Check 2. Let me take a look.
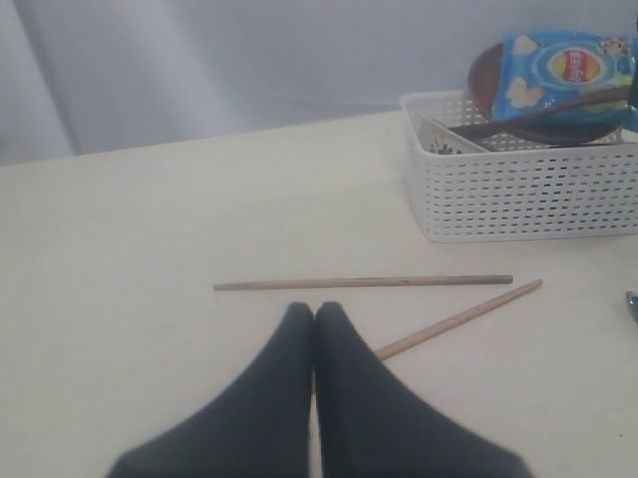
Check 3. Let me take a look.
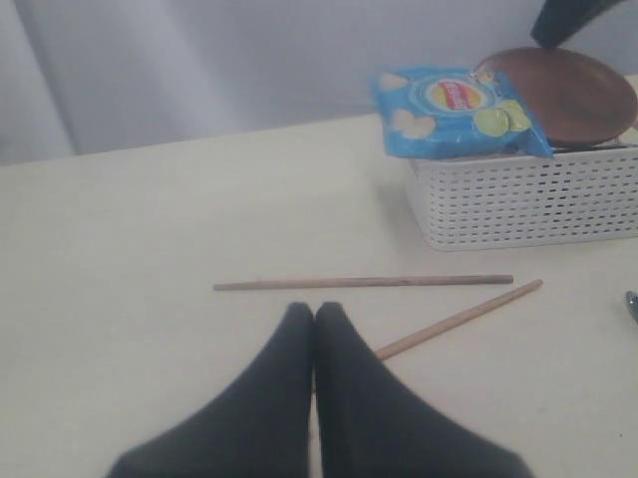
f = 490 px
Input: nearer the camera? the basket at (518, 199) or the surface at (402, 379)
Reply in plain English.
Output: Of the basket at (518, 199) and the surface at (402, 379), the camera is closer to the surface at (402, 379).
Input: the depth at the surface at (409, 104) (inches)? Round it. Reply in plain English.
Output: In this image, the depth of the surface at (409, 104) is roughly 16 inches.
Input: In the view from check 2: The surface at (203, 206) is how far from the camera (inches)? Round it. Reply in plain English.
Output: The camera is separated from the surface at (203, 206) by 21 inches.
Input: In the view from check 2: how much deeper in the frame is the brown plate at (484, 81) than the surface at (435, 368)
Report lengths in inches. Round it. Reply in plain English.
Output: Depth-wise, the brown plate at (484, 81) exceeds the surface at (435, 368) by 7 inches.
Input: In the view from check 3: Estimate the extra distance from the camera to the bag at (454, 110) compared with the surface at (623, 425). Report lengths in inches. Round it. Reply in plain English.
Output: How much farther the bag at (454, 110) is than the surface at (623, 425) from the camera: 4 inches.
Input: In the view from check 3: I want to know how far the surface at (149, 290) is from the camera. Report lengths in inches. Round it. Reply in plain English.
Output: The distance from the camera to the surface at (149, 290) comes out to 17 inches.
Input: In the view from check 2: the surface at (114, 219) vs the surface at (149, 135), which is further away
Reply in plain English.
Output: Of the surface at (114, 219) and the surface at (149, 135), the more remote from the camera is the surface at (149, 135).
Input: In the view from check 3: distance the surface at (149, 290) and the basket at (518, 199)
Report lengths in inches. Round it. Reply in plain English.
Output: From the surface at (149, 290) to the basket at (518, 199) it is 12 inches.
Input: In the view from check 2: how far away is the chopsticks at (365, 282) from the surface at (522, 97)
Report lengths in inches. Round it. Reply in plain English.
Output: Between the surface at (522, 97) and the chopsticks at (365, 282), the distance is 9 inches.
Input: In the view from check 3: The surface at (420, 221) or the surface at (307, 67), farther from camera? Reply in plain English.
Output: Measured from the camera, the farther of the surface at (420, 221) and the surface at (307, 67) is the surface at (307, 67).
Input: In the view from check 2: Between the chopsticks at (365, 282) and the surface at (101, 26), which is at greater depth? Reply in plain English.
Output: In terms of distance to the camera, between the chopsticks at (365, 282) and the surface at (101, 26) the larger belongs to the surface at (101, 26).
